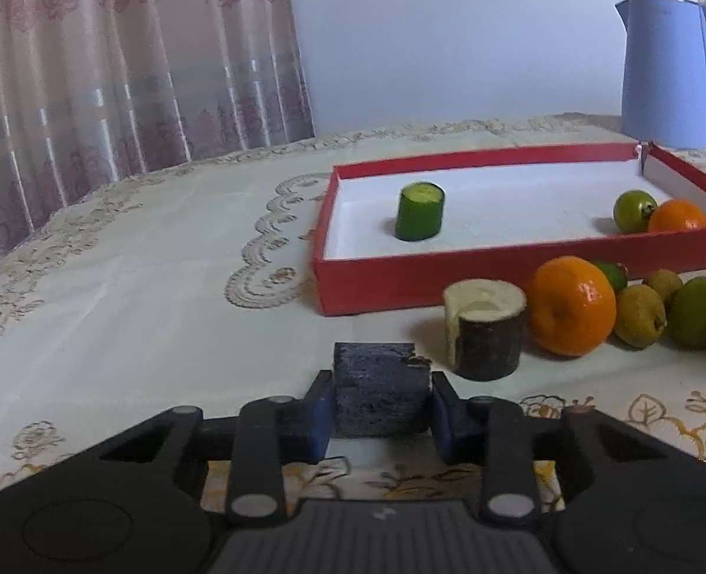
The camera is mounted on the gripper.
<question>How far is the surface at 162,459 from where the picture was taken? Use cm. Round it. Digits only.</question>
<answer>7</answer>
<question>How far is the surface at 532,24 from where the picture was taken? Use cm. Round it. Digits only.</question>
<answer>95</answer>
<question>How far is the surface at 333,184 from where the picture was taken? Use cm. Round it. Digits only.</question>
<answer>35</answer>
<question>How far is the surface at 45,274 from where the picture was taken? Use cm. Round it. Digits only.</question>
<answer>36</answer>
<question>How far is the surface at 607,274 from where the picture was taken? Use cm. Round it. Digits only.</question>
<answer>19</answer>
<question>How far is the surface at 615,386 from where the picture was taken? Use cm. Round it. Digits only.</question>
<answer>16</answer>
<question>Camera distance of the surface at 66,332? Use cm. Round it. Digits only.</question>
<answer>26</answer>
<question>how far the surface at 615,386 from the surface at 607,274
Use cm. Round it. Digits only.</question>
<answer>6</answer>
